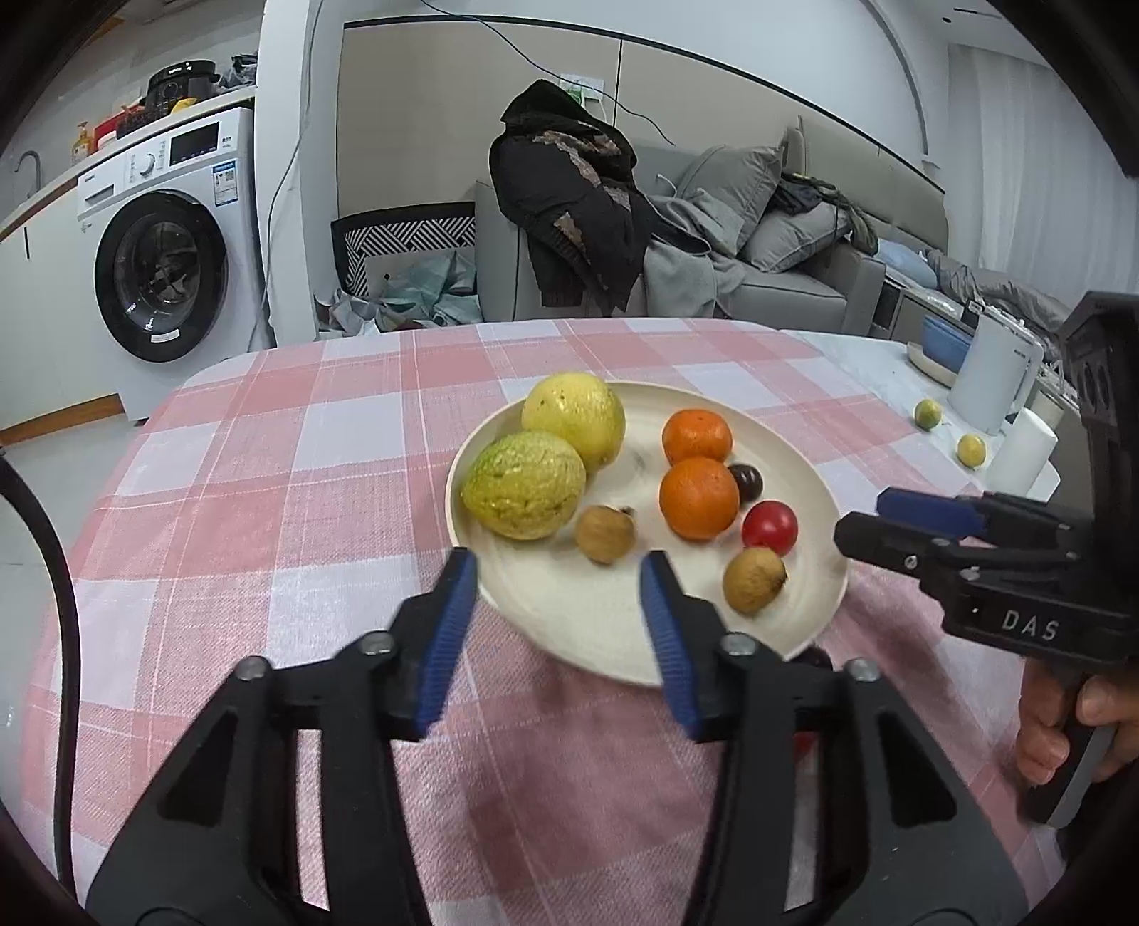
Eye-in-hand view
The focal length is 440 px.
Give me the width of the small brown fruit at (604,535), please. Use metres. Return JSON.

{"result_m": 0.027}

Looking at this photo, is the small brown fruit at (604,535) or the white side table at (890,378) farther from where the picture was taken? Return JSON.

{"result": "white side table"}

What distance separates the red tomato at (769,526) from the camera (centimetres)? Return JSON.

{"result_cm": 18.5}

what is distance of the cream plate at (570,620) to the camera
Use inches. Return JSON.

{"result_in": 6.6}

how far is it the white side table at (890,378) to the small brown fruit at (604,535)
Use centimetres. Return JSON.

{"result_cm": 79.7}

